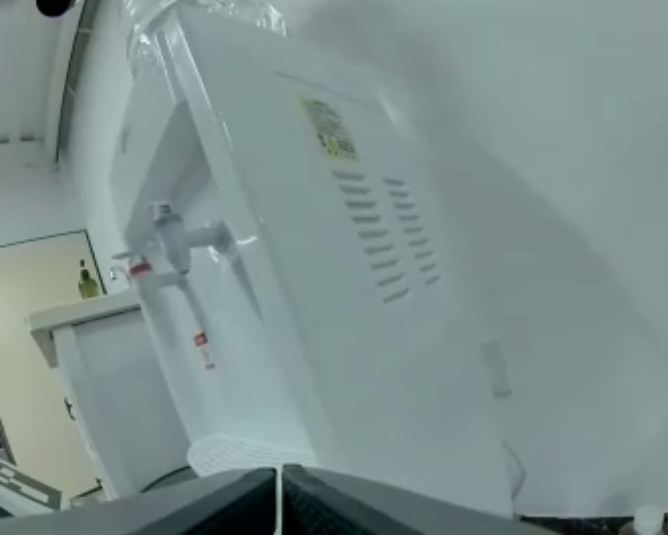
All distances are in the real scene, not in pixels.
Kindly provide the distance between the spot at <240, 133> and the spot at <274, 328>.
13.1 cm
Is the dispenser @ <318, 244> nearer to the point the photo was taken from than the spot at <497, 69>?
yes
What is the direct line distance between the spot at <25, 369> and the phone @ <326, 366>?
not in this picture
So how far away from us is the spot at <97, 159> in this picture?
143.4 cm
